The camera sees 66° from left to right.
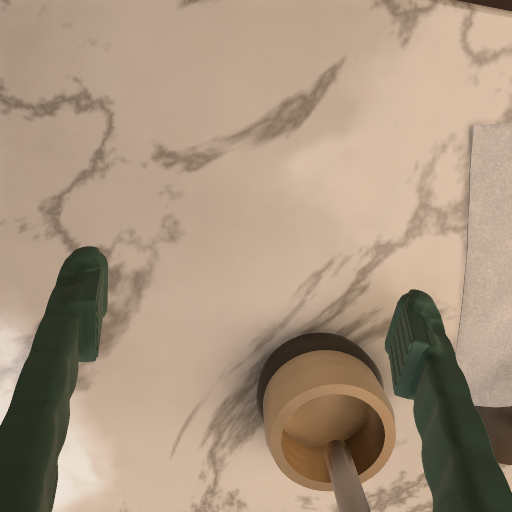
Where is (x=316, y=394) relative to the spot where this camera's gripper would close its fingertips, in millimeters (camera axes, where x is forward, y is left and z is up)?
(137, -50, -90)

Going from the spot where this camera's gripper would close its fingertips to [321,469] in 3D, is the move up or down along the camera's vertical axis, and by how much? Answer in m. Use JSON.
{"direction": "down", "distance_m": 0.170}

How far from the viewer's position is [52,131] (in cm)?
32.9

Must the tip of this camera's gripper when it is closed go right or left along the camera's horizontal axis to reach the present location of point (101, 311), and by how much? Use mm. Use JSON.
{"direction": "left", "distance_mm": 60}

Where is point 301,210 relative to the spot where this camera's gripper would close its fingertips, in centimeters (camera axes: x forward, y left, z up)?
(17.5, -4.2, 6.1)

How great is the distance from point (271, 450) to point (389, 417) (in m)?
0.10

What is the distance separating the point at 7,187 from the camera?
0.34 metres

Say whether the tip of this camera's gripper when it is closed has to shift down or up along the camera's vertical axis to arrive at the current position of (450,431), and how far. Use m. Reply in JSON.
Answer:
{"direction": "down", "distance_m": 0.027}

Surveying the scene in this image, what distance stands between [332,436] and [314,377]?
0.311 feet

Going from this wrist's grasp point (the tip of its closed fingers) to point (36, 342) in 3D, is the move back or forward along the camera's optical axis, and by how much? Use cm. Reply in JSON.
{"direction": "back", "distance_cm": 6.6}

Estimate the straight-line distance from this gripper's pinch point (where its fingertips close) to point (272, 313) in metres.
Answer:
0.20

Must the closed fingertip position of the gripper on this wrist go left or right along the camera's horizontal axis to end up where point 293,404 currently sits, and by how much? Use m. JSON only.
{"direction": "right", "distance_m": 0.031}

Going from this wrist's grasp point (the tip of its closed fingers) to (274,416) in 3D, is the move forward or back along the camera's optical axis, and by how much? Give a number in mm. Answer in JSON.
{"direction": "forward", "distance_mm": 144}

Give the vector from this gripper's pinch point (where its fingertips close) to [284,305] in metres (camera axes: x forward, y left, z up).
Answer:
(0.198, -0.029, -0.027)

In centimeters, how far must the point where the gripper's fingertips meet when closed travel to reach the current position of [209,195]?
18.9

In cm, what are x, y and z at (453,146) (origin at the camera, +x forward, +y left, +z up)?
(34.0, -17.1, 9.5)

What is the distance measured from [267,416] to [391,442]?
4.12 inches

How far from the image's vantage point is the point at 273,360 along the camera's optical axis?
14.47 inches

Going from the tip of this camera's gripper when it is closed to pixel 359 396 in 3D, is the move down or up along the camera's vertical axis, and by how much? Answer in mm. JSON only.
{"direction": "down", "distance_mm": 93}

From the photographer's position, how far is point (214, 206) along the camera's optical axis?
1.143ft
